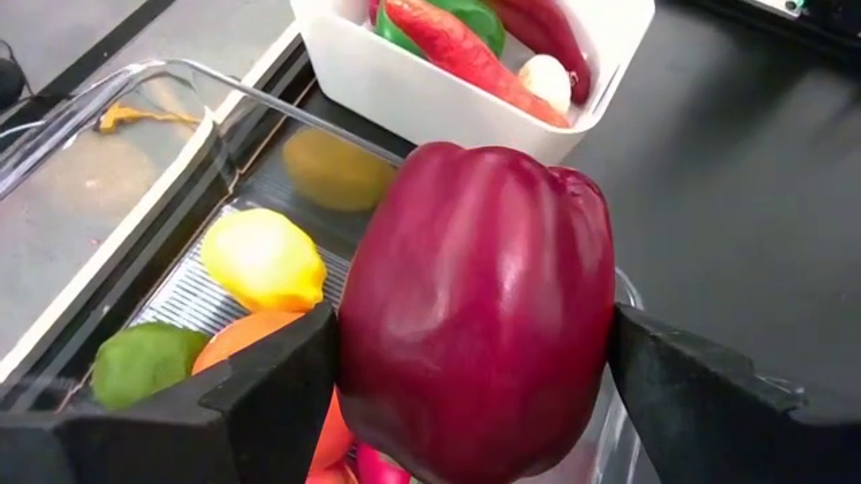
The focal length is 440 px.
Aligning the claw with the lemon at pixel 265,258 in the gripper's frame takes 9.2 cm to the left and 2.2 cm down.
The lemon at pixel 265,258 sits 13.7 cm from the gripper's fingertips.
